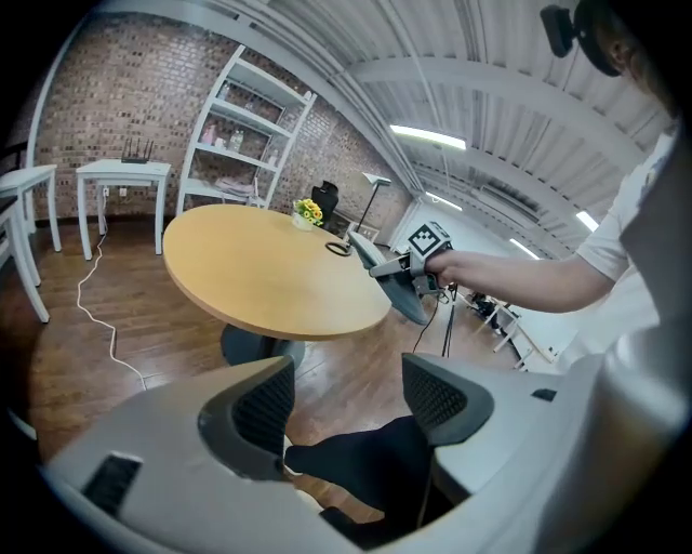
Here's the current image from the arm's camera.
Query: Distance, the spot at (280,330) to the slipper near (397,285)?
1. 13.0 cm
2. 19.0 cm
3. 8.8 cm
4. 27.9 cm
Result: 4
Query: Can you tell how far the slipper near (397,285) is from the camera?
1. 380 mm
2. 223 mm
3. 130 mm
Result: 1
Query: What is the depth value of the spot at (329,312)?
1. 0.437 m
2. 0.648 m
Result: 1
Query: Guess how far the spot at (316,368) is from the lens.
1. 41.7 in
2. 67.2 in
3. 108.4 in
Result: 1
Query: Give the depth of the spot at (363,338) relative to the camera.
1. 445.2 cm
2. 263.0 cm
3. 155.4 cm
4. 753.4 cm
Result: 3
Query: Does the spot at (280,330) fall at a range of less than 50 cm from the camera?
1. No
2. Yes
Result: 2
